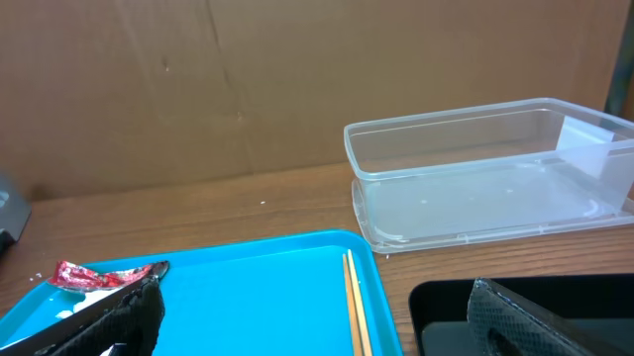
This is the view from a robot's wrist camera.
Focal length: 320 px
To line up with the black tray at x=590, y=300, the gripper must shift right.
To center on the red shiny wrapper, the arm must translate left.
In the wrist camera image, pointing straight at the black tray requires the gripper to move down.
